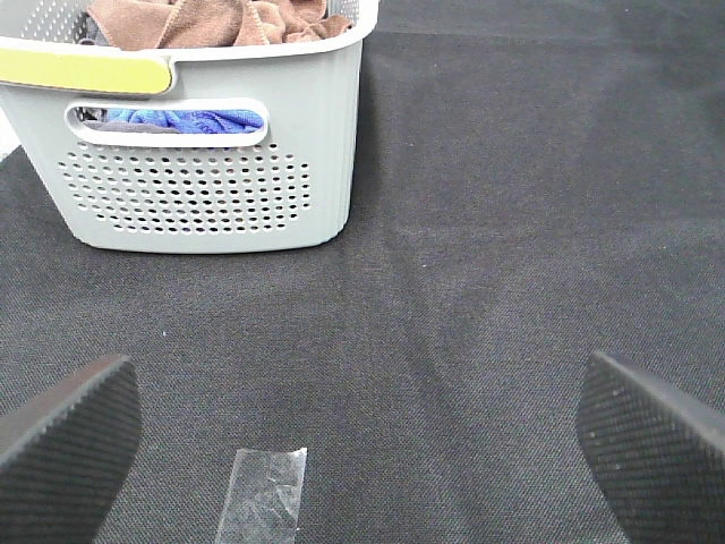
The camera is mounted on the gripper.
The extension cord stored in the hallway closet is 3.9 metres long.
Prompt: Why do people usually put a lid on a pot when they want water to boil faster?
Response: A lid traps heat and steam, so the water warms up more quickly.

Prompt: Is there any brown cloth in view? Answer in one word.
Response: Yes

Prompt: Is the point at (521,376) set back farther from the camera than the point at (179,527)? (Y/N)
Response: Y

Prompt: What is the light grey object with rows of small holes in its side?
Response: It is a plastic basket.

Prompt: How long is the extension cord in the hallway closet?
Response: The extension cord is 3.9 metres long.

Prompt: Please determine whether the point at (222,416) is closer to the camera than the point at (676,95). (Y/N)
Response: Y

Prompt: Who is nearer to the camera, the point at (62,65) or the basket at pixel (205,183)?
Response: the point at (62,65)

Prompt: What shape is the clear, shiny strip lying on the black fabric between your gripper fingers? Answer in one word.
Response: Rectangular

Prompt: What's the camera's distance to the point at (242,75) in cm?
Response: 30.9 centimeters

